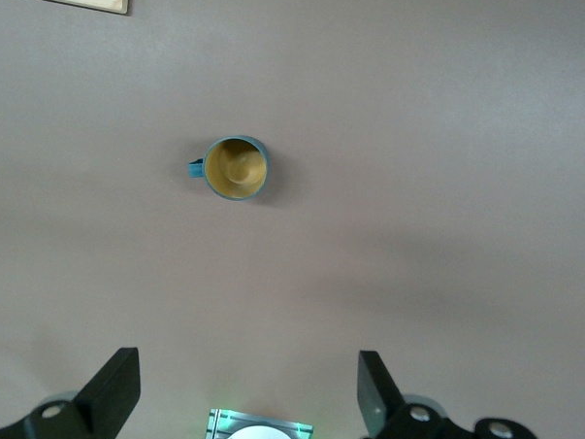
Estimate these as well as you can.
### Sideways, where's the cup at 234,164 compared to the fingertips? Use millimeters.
Left 50 millimeters.

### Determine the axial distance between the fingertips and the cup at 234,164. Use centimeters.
42.2 centimeters.

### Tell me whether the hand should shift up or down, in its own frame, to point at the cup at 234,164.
Up.

